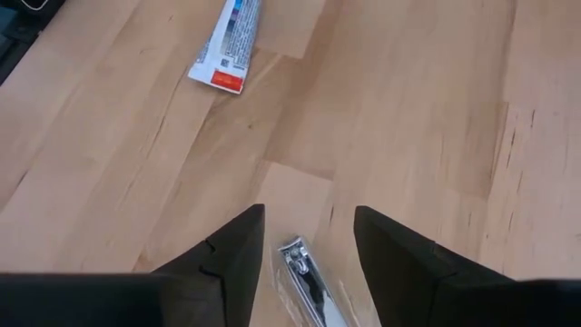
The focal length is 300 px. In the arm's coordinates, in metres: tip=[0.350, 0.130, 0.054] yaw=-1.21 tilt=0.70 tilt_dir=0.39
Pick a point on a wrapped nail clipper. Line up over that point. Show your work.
Wrapped nail clipper: pixel (304, 272)
Spot straight below the gripper: (310, 234)
Error right in the picture ≈ -0.003 m
Error up in the picture ≈ -0.019 m
Picture right, in the arm's axes = (cos(yaw), sin(yaw)) = (cos(-1.21), sin(-1.21)) = (0.353, -0.936)
Picture up, in the arm's axes = (-sin(yaw), cos(yaw)) = (0.936, 0.353)
Move = error right × picture right + error up × picture up = -0.003 × (0.353, -0.936) + (-0.019) × (0.936, 0.353) = (-0.019, -0.004) m
New position = tip + move = (0.350, 0.130) + (-0.019, -0.004) = (0.331, 0.126) m
Length of the move = √((-0.019)² + (-0.004)²) = 0.019 m
Already lined up (within 0.02 m)? 0.019 < 0.02, so yes
